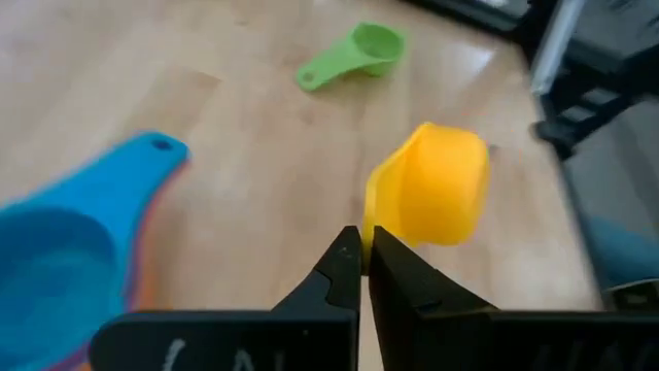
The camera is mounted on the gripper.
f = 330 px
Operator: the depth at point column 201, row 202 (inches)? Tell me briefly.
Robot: Roughly 9.4 inches.
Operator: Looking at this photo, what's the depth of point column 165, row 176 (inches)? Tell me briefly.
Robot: Roughly 7.3 inches from the viewpoint.
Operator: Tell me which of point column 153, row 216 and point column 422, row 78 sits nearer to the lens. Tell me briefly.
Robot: It's point column 153, row 216.
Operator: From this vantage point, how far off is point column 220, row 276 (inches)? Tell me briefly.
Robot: That's 8.5 inches.
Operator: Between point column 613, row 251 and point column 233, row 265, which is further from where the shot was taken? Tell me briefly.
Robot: It's point column 613, row 251.
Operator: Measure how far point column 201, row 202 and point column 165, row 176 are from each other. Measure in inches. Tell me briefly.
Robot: ~2.3 inches
